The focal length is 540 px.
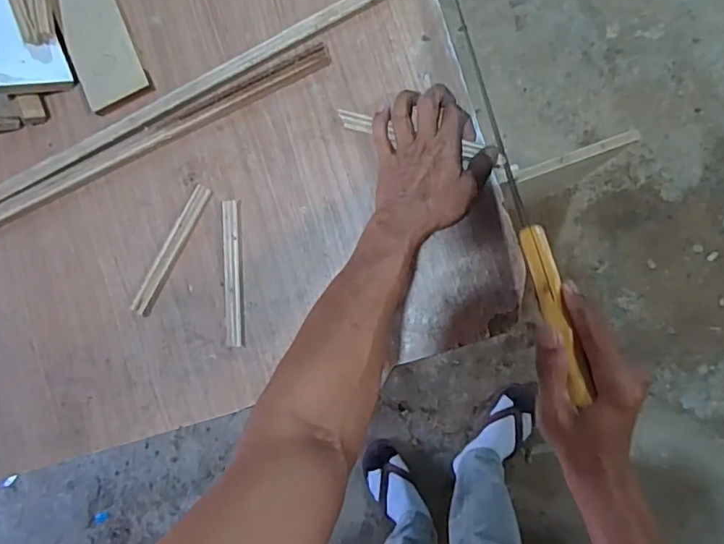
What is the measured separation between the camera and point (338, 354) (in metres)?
0.37

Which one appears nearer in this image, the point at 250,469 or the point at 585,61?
the point at 250,469

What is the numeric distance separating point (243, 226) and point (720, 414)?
1.16m

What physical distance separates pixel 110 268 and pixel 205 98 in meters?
0.21

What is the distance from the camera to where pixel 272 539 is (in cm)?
26.8

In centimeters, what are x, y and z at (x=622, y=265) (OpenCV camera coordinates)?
(58.3, -1.5, 123.2)

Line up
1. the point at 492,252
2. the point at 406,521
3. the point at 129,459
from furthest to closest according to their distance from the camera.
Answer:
the point at 129,459, the point at 406,521, the point at 492,252

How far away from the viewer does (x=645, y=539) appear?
386mm

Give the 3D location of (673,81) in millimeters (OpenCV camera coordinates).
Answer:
(687, -422, 1216)

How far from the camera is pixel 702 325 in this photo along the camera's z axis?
122.2 cm

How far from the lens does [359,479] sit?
1.28 m

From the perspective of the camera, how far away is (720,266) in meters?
1.22

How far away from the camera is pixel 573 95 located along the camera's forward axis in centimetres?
124.3

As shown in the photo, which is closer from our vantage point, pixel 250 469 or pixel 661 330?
pixel 250 469

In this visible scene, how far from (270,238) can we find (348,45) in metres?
0.22

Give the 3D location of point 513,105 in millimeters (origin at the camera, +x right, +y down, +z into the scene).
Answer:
(352, -386, 1273)

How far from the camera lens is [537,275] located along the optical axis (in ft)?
1.41

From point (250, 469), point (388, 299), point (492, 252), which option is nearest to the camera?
point (250, 469)

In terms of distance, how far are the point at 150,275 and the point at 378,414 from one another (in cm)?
82.3

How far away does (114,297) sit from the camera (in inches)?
23.40

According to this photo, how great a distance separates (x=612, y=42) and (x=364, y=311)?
1.15 m

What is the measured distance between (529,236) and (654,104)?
99.8cm

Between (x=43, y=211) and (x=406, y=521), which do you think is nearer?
(x=43, y=211)
